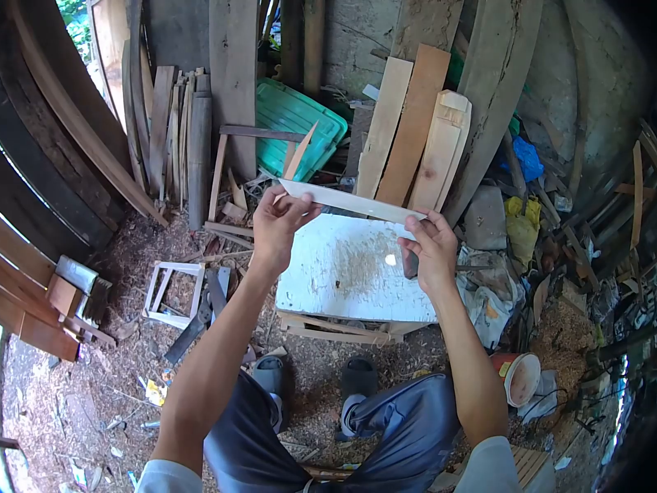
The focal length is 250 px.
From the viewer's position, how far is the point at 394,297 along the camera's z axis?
509 millimetres

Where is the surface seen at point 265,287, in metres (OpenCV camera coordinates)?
(-0.081, 0.054, 0.321)

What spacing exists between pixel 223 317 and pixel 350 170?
0.912 metres

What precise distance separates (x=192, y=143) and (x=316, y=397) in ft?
3.259

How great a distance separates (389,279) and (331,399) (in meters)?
0.465

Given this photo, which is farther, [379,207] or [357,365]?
[357,365]

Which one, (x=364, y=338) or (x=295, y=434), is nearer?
(x=295, y=434)

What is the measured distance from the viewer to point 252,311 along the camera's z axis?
30.7cm

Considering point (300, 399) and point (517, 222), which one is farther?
point (517, 222)

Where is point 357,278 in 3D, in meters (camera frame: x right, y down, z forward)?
(0.061, 0.067, 0.526)

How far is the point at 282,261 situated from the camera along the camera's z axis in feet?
1.108

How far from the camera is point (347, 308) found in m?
0.493

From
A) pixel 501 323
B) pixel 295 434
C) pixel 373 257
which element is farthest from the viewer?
pixel 501 323

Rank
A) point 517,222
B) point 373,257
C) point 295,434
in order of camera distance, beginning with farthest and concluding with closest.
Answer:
point 517,222
point 295,434
point 373,257

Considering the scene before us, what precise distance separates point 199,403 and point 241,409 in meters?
0.094

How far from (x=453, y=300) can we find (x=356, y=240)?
28.6cm

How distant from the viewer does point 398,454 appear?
29.7cm

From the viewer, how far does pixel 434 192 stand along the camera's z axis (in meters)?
0.821

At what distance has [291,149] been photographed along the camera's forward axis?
2.907ft

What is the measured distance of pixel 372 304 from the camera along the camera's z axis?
50.0cm

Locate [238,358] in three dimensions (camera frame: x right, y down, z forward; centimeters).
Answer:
(-11.1, 14.2, 28.2)

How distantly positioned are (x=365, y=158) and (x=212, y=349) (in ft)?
2.505

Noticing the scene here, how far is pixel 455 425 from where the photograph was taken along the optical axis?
0.286 meters
